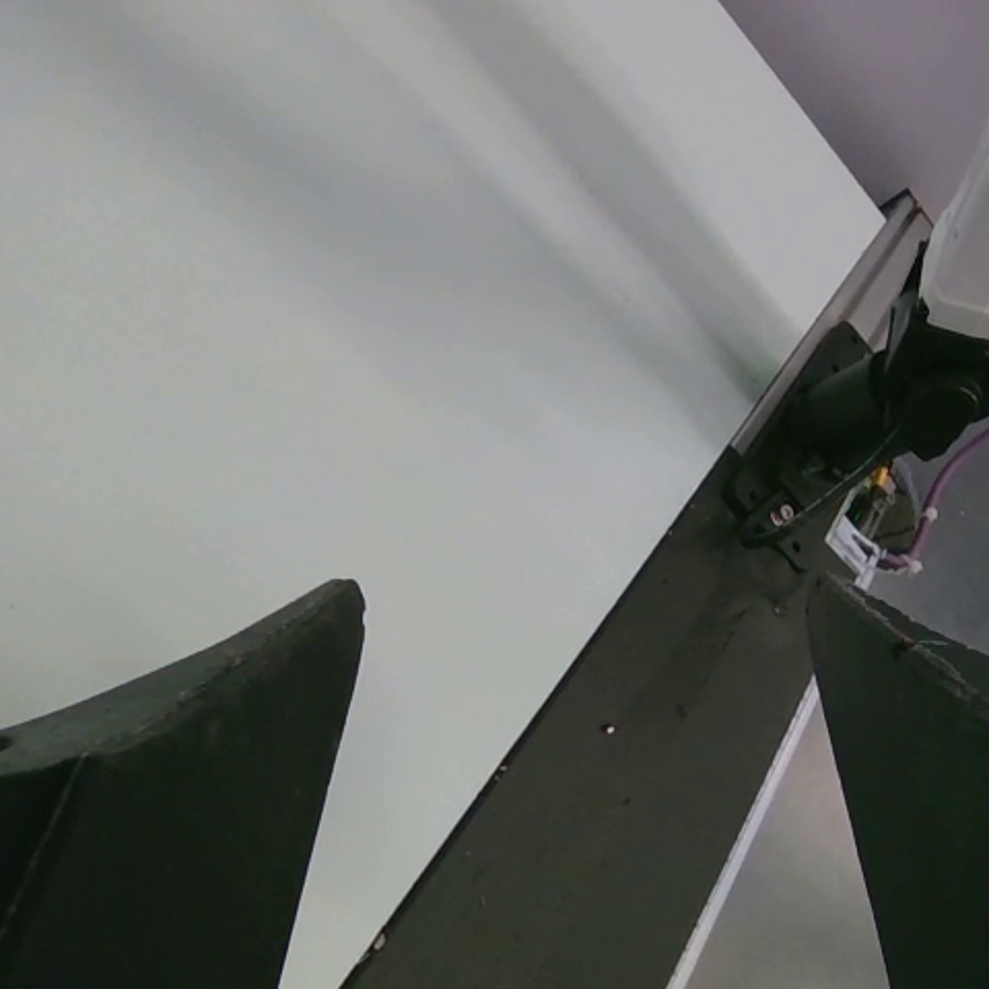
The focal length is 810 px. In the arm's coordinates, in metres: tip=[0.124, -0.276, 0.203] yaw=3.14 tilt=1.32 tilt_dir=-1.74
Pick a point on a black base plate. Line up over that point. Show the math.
Black base plate: at (604, 823)
Where the gripper would land: (305, 717)
Gap right in the image ≈ 0.136 m
Gap up in the image ≈ -0.037 m
Image right, in the arm's axes = (cos(yaw), sin(yaw)) = (cos(3.14), sin(3.14)) = (-1.000, 0.002)
Image up, in the arm's axes = (-sin(yaw), cos(yaw)) = (-0.002, -1.000)
Move = gap right × image right + gap up × image up = 0.136 × (-1.000, 0.002) + (-0.037) × (-0.002, -1.000) = (-0.136, 0.037) m
Goal = tip + move = (0.124, -0.276) + (-0.136, 0.037) = (-0.012, -0.239) m
Length of the move = √((-0.136)² + 0.037²) = 0.141 m
Lined up before the move (within 0.02 m)? 0.141 ≥ 0.02, so no
